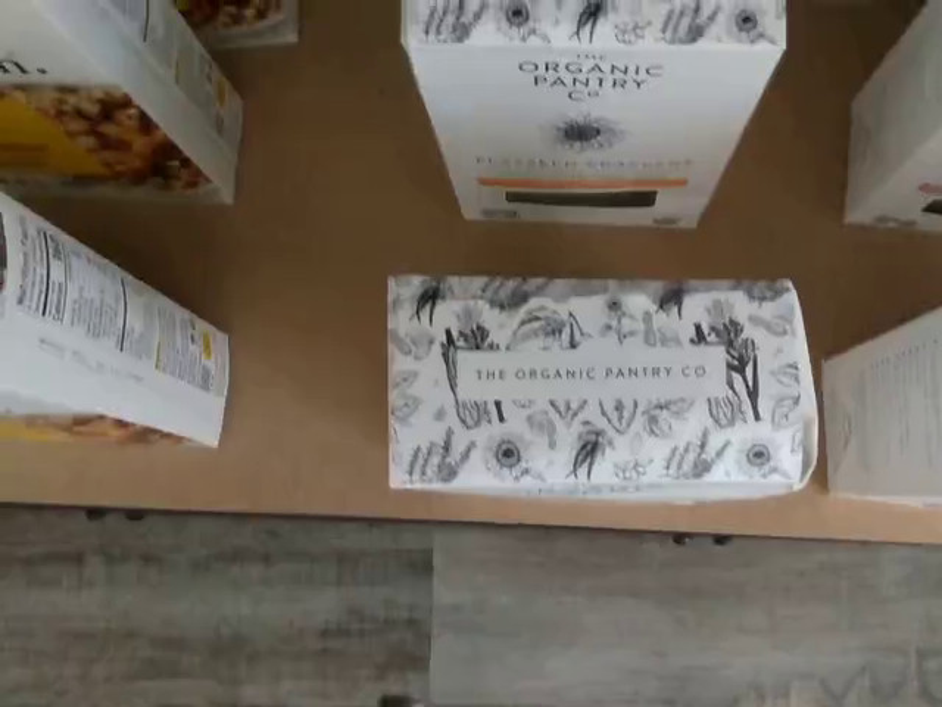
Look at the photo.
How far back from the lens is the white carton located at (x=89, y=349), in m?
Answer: Depth: 0.311 meters.
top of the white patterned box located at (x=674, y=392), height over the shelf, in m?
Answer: It reaches 0.193 meters.
